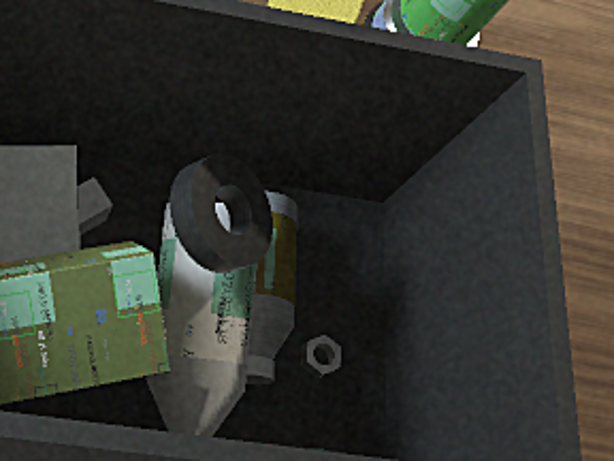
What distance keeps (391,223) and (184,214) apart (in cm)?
24.7

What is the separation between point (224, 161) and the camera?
59.4 cm

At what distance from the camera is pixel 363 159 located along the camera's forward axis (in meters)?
0.718

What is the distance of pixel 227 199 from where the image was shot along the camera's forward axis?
1.998ft

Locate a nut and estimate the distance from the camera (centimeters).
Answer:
[327, 348], 72.6 centimeters

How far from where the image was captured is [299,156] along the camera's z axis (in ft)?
2.354

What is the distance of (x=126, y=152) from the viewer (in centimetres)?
71.7

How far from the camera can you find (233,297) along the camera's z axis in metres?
0.616

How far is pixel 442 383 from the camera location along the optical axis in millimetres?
653

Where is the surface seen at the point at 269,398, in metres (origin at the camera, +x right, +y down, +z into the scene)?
(-0.028, 0.120, 0.704)

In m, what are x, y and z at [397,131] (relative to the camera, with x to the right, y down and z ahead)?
(0.062, -0.069, 0.677)

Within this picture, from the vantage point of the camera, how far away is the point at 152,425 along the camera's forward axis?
668 mm
